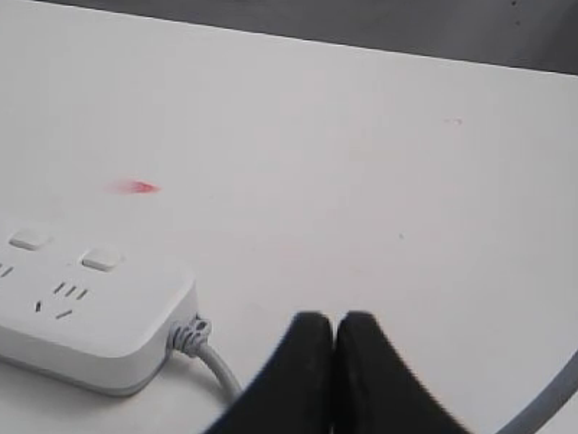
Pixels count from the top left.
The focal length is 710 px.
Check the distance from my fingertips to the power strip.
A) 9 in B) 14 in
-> A
